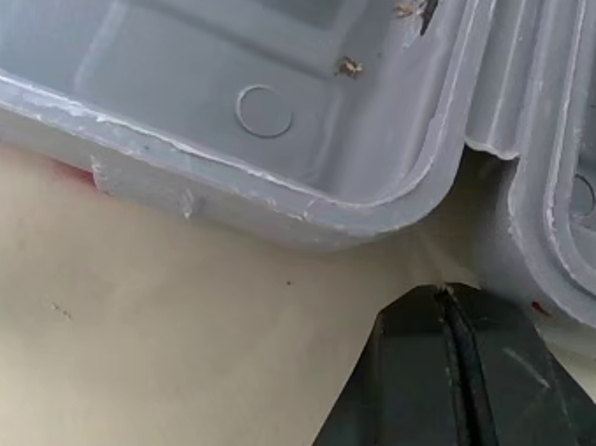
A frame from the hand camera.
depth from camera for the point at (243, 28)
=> 0.098m
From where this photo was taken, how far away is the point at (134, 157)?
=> 0.078m
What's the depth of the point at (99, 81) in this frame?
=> 0.093m
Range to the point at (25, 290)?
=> 0.087m
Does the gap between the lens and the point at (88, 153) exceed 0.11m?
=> no
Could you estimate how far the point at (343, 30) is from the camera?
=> 0.100m
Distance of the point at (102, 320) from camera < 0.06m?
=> no
